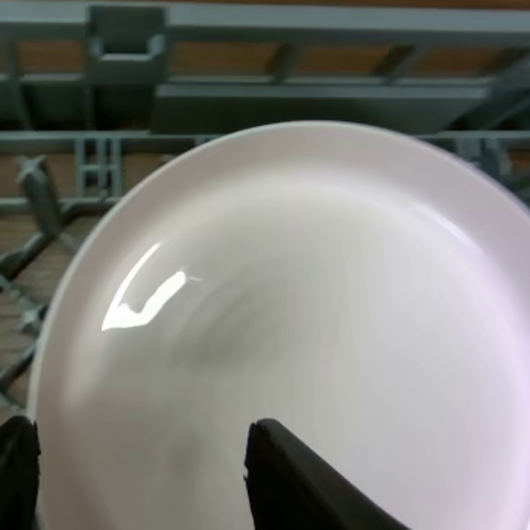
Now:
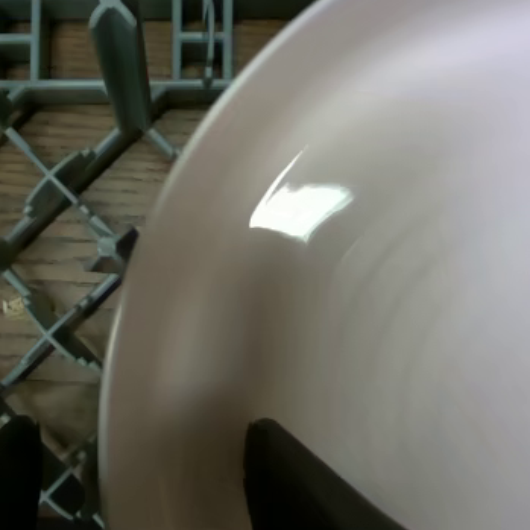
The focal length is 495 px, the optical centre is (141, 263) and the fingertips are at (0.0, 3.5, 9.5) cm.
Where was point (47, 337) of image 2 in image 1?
out of view
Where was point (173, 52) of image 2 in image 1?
[77, 179]
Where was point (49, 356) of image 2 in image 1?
out of view
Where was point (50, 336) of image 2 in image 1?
out of view
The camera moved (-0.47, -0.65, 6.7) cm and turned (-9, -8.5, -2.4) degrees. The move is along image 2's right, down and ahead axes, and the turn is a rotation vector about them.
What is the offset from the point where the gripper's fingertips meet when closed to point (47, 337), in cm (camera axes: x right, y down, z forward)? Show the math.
Same point in image 1: out of view, so can't triangulate
Depth by eye ≈ 17.4 cm
Right of the camera = (x - centre x) * depth / focal length = (47 - 141) * 17.4 / 495 = -3.3 cm
Down from the camera = (y - centre y) * depth / focal length = (337 - 263) * 17.4 / 495 = 2.6 cm
From the fingertips = (right, down, depth) - fingertips = (-3.3, 2.6, 17.4) - (0.0, 3.5, 9.5) = (-3.3, -0.9, 7.9) cm
If I closed now, would that point be between the fingertips? no
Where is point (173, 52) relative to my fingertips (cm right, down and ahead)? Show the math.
Same point in image 1: (77, 179)
Lens distortion: small
Corrected for the turn = (77, 179) rotated by (9, 8.5, 2.4) degrees = (155, 96)
Shift in y = 96 - 52 = 44 px
Pixels from centre = 96 - 263 = -167 px
Depth = (focal length * move down - pixels from centre * move ahead) / shift = (495 * (-0.65) - (-167) * 6.7) / 44 = (-321.75 - (-1118.9)) / 44 = 797.15 / 44 = 18.1 cm
Right of the camera = (x - centre x) * depth / focal length = (173 - 141) * 18.1 / 495 = 1.2 cm
Down from the camera = (y - centre y) * depth / focal length = (52 - 263) * 18.1 / 495 = -7.7 cm
From the fingertips = (right, down, depth) - fingertips = (1.2, -7.7, 18.1) - (0.0, 3.5, 9.5) = (1.2, -11.2, 8.6) cm
If I closed now, would that point be between the fingertips? no
